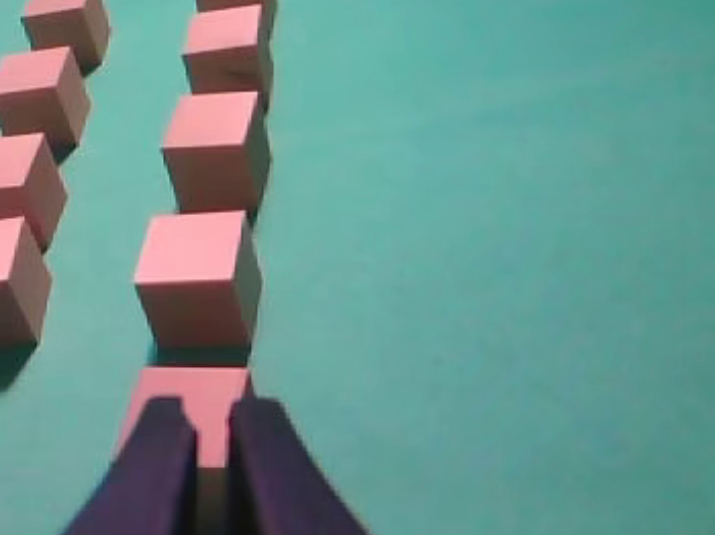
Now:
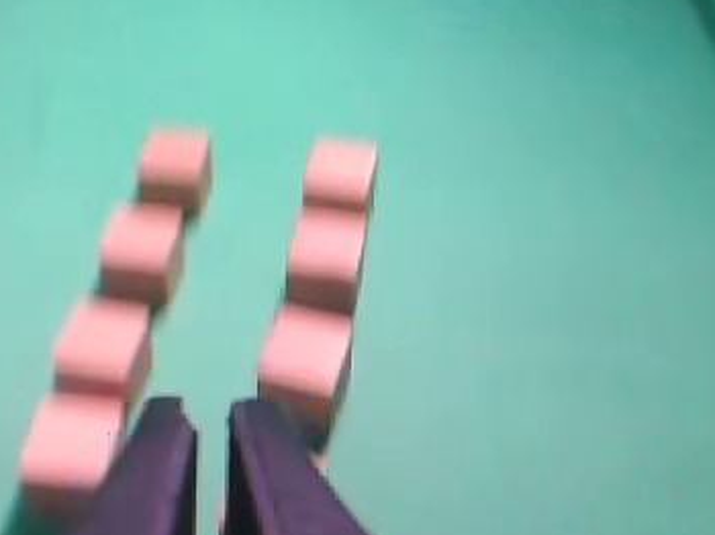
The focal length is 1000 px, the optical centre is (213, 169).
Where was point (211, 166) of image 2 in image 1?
[101, 5]
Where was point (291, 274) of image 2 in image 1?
[189, 65]
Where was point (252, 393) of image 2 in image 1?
[165, 178]
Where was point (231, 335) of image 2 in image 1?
[140, 139]
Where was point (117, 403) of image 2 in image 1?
[20, 211]
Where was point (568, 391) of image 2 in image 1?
[494, 99]
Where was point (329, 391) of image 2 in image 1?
[236, 140]
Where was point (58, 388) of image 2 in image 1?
out of view
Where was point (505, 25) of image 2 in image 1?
out of view
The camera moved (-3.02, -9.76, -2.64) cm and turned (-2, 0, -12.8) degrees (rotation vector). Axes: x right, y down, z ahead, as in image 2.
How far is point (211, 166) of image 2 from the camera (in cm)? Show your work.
Same point in image 1: (101, 5)
Lens distortion: small
Corrected for the turn = (101, 5) rotated by (2, 0, 12.8) degrees = (144, -52)
Shift in y = -52 - 166 = -218 px
Pixels from centre = -52 - 169 = -221 px
Depth = (focal length · move down - pixels from centre · move ahead) / shift = (1000 · (-9.76) - (-221) · (-2.64)) / (-218) = (-9760 - 583.44) / (-218) = -10343.44 / (-218) = 47.4 cm
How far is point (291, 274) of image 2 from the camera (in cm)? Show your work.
Same point in image 1: (189, 65)
Lens distortion: small
Corrected for the turn = (189, 65) rotated by (2, 0, 12.8) degrees = (217, 27)
Shift in y = 27 - 274 = -247 px
Pixels from centre = 27 - 169 = -142 px
Depth = (focal length · move down - pixels from centre · move ahead) / shift = (1000 · (-9.76) - (-142) · (-2.64)) / (-247) = (-9760 - 374.88) / (-247) = -10134.88 / (-247) = 41.0 cm
